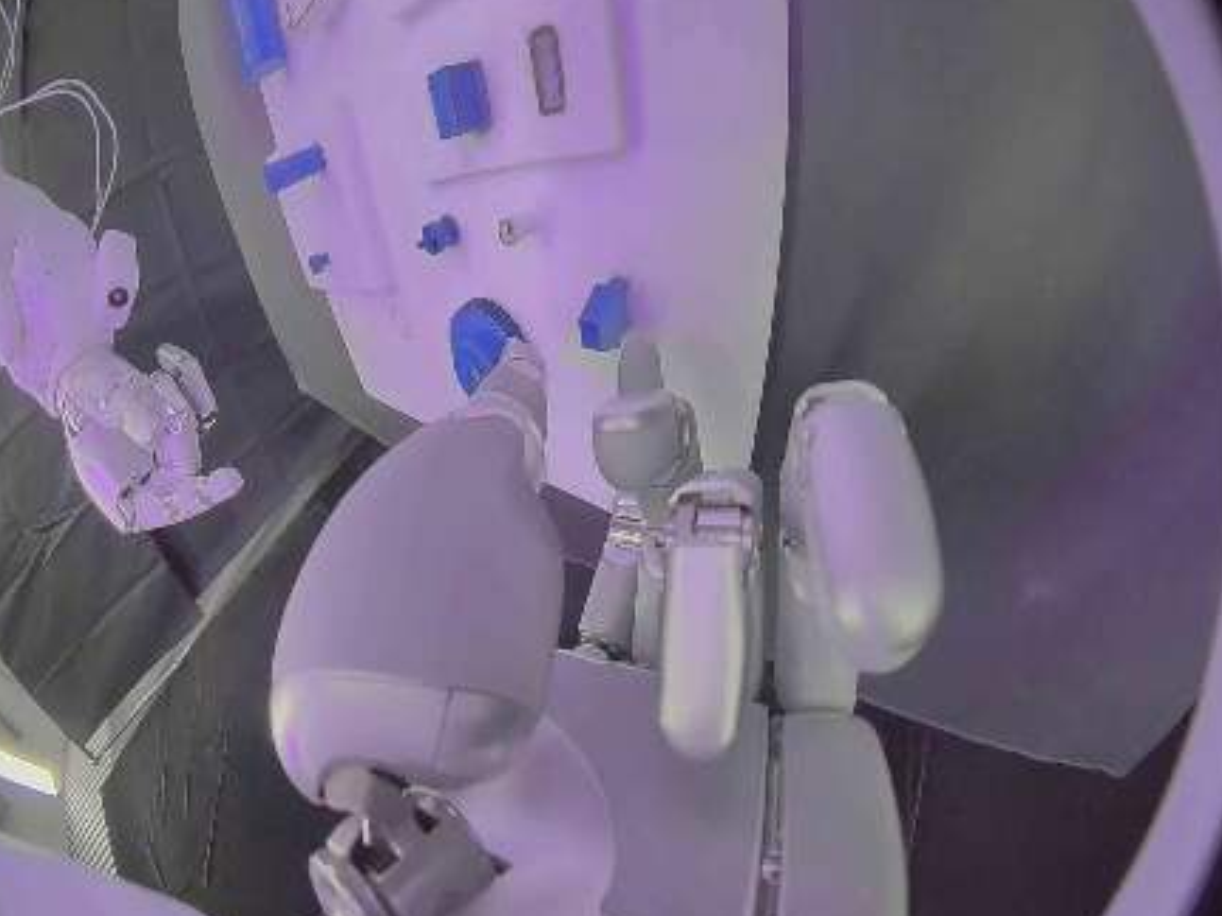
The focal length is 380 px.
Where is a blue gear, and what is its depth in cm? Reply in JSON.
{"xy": [480, 327], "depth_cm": 19.8}
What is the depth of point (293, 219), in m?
0.27
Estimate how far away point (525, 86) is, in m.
0.11
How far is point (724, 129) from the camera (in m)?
0.10
